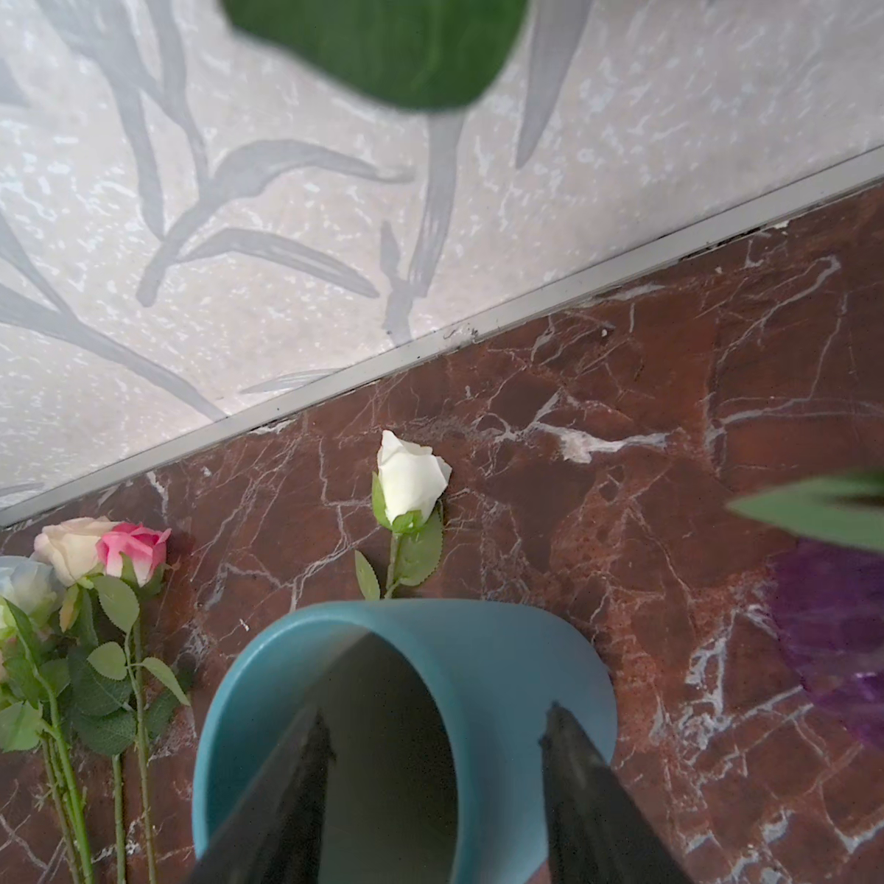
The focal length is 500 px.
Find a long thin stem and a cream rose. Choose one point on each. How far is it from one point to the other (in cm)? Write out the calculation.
Long thin stem: at (114, 756), depth: about 39.0 cm
Cream rose: at (65, 544), depth: about 42.3 cm
Difference in the image plane: about 16.2 cm
Depth difference = 42.3 - 39.0 = 3.3 cm
Total distance = sqrt(difference in the image plane^2 + depth difference^2) = sqrt(16.2^2 + 3.3^2) = 16.5 cm
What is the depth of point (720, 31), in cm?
26.5
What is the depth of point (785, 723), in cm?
24.5
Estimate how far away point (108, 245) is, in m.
0.32
